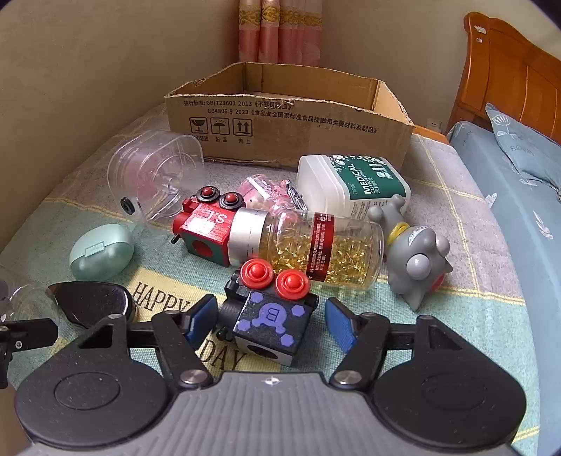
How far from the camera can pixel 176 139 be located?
0.560 ft

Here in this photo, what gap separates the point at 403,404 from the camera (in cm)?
4.3

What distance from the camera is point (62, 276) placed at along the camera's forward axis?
0.545 ft

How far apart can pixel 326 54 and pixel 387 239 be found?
1.290 m

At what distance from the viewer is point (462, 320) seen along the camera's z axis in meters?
0.151

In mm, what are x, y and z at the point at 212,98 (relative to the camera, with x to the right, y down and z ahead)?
(-56, -135, 220)

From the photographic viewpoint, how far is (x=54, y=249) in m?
0.185

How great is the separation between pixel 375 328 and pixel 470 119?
4.336 ft

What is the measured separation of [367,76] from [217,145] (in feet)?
3.974

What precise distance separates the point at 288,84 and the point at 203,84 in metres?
0.182

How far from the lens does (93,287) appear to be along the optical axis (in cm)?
14.9

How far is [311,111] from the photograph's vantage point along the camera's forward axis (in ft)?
0.697

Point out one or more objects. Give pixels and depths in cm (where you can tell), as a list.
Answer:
- open cardboard box (291,119): 22.2 cm
- black-and-purple toy cube (269,315): 12.9 cm
- red toy cube (207,225): 17.2 cm
- white medical tub (353,181): 18.6 cm
- clear square container (157,172)
- black lid (90,301): 14.1 cm

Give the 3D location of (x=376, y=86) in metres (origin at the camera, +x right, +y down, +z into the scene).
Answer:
(0.181, -0.264, 0.367)

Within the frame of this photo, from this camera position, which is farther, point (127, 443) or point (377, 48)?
point (377, 48)

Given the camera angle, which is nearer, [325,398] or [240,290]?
[325,398]

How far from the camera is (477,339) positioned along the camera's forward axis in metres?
0.139

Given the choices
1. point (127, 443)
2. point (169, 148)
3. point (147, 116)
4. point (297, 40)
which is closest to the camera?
point (127, 443)
